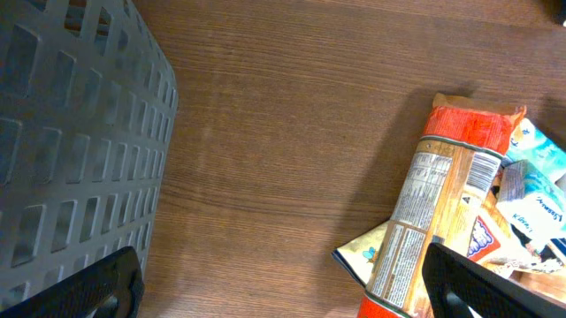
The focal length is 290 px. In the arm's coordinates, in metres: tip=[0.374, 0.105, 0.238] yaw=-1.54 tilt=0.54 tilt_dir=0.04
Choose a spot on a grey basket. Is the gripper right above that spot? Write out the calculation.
Grey basket: pixel (89, 92)
Where the gripper would land: (284, 206)
Error right in the picture ≈ -0.109 m
Error up in the picture ≈ 0.076 m
Picture right, in the arm's axes = (cos(yaw), sin(yaw)) = (cos(-1.54), sin(-1.54)) = (0.031, -1.000)
Picture up, in the arm's axes = (-sin(yaw), cos(yaw)) = (1.000, 0.031)
Move = error right · picture right + error up · picture up = -0.109 · (0.031, -1.000) + 0.076 · (1.000, 0.031) = (0.073, 0.111) m
Target = tip + move = (0.374, 0.105) + (0.073, 0.111) = (0.447, 0.216) m
Length of the move = √(0.073² + 0.111²) = 0.133 m
Lined up (within 0.02 m)? 0.133 ≥ 0.02, so no
